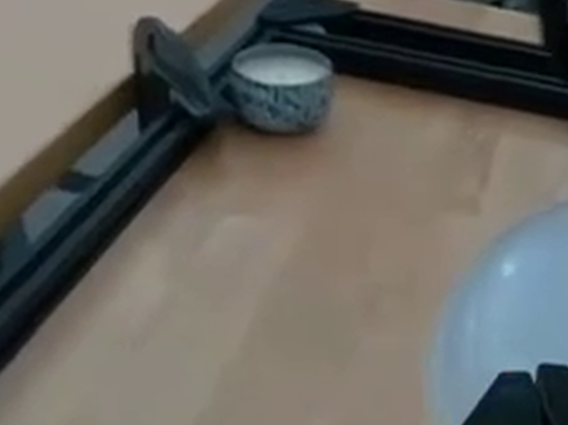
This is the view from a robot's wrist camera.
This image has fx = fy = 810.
Question: Who's closer to the camera, the surface at 116,61 or the surface at 103,406? Return JSON.
Answer: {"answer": "surface at 103,406"}

Question: Using depth, how far is the surface at 273,118 from the surface at 116,61 in inches? Return JSON.
Answer: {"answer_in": 5.1}

Question: please estimate depth for the surface at 416,356
Measure in inches. Return JSON.
Answer: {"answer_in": 13.9}

Question: Less than 8 inches between the lens and the surface at 336,141? Return JSON.
Answer: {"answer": false}

Question: how far is the surface at 63,238 from the surface at 161,168 in real life
Measure in inches. Return JSON.
Answer: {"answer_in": 3.0}

Question: How much distance separates the camera from the surface at 273,118 in inches? Return JSON.
Answer: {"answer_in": 19.3}

